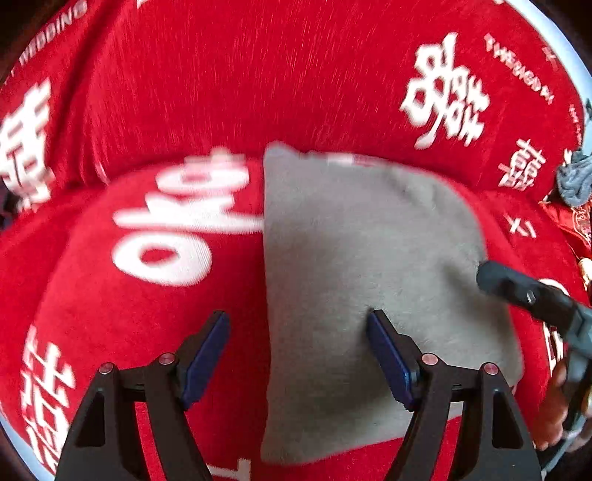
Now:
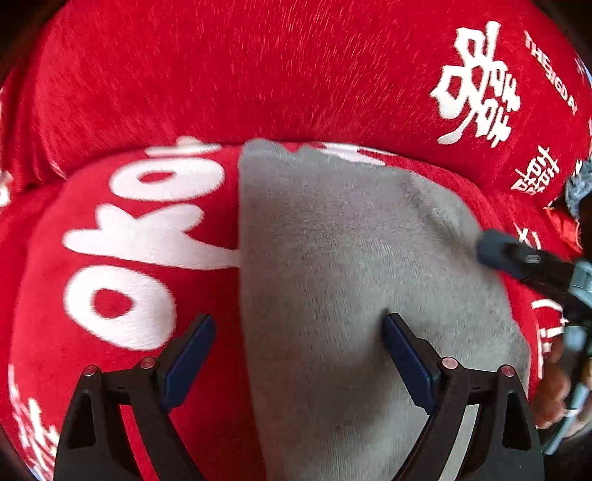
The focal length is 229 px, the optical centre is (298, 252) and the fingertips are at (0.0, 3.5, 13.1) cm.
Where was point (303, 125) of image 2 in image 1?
[307, 138]
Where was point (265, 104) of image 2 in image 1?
[278, 124]
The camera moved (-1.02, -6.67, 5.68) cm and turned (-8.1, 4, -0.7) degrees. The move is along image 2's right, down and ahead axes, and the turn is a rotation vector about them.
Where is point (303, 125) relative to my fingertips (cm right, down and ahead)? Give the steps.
Match in image 1: (307, 138)
Lens distortion: large, but it has little effect on this depth
Without the rotation = (307, 138) rotated by (8.1, -4, 0.7) degrees = (293, 94)
Parallax in y = 94 - 125 = -31 px
Pixels from centre = 94 - 252 = -158 px
Depth = (focal length · move down - pixels from centre · move ahead) / parallax = (229 · (-6.67) - (-158) · 5.68) / (-31) = (-1527.43 - (-897.44)) / (-31) = -629.99 / (-31) = 20.3 cm
Right of the camera ≈ 0.6 cm
Down from the camera ≈ -12.7 cm
Offset = (right, down, depth) - fingertips = (0.6, -12.7, 20.3) - (0.0, 3.5, 13.1) = (0.6, -16.2, 7.2) cm
Would the fingertips close on that exact spot? no
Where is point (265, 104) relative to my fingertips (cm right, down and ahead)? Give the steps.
Match in image 1: (278, 124)
Lens distortion: large, but it has little effect on this depth
Without the rotation = (278, 124) rotated by (8.1, -4, 0.7) degrees = (261, 76)
Parallax in y = 76 - 104 = -28 px
Pixels from centre = 76 - 252 = -176 px
Depth = (focal length · move down - pixels from centre · move ahead) / parallax = (229 · (-6.67) - (-176) · 5.68) / (-28) = (-1527.43 - (-999.68)) / (-28) = -527.75 / (-28) = 18.8 cm
Right of the camera ≈ -3.2 cm
Down from the camera ≈ -14.4 cm
Offset = (right, down, depth) - fingertips = (-3.2, -14.4, 18.8) - (0.0, 3.5, 13.1) = (-3.2, -17.9, 5.7) cm
Would the fingertips close on that exact spot? no
